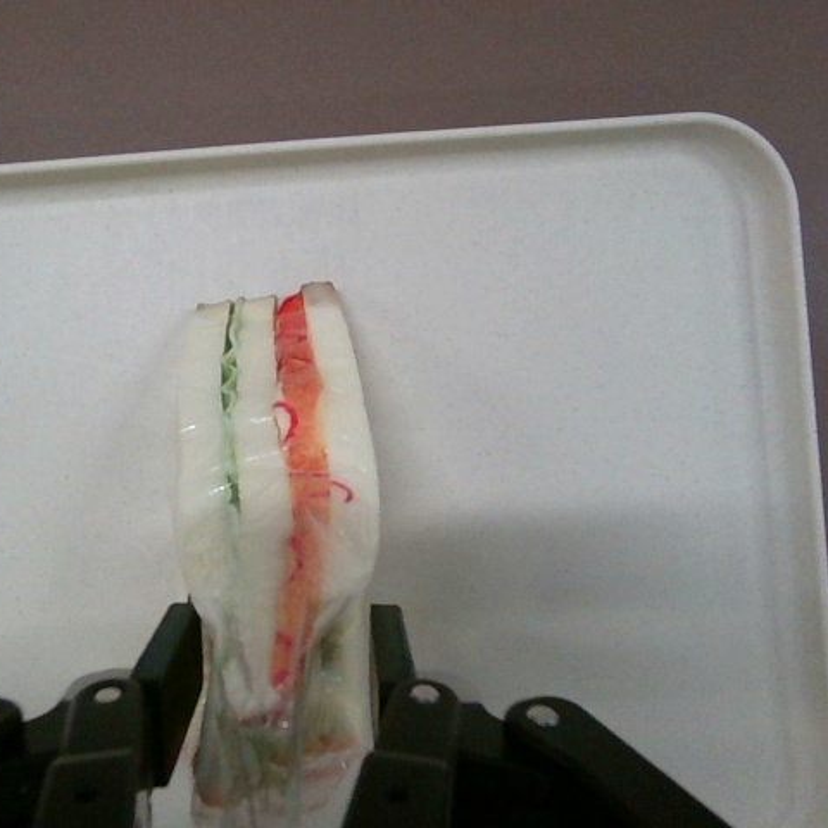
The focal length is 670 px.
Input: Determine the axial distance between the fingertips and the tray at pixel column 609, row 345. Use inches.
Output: approximately 3.0 in
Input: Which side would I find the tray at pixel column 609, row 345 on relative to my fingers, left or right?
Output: right
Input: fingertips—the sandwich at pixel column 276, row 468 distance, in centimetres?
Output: approximately 4.4 cm
